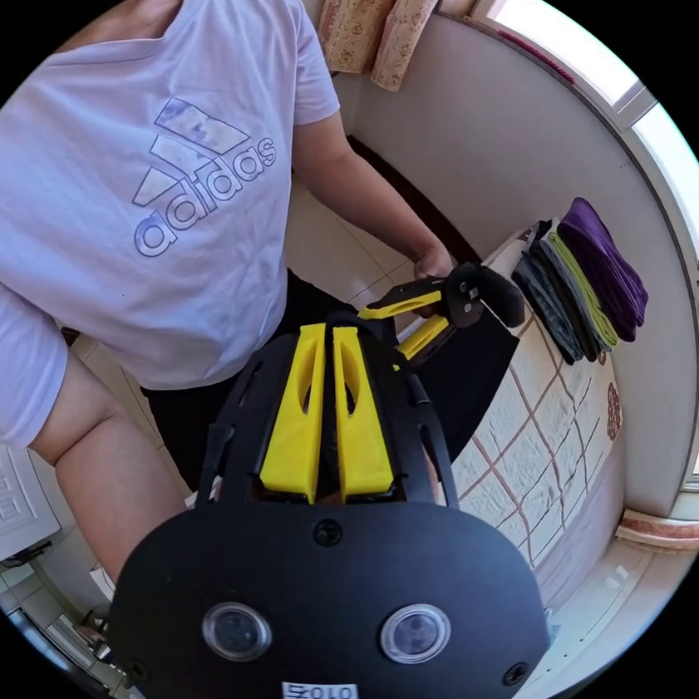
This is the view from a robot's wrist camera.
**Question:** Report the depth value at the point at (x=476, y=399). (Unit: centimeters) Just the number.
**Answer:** 46.5

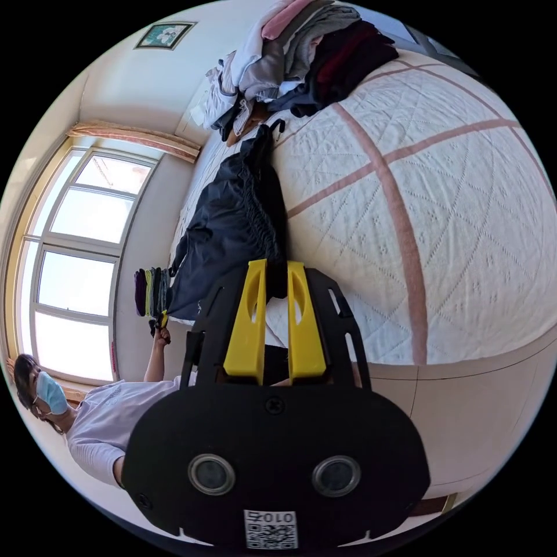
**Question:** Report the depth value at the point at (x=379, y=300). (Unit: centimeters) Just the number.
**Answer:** 10.4

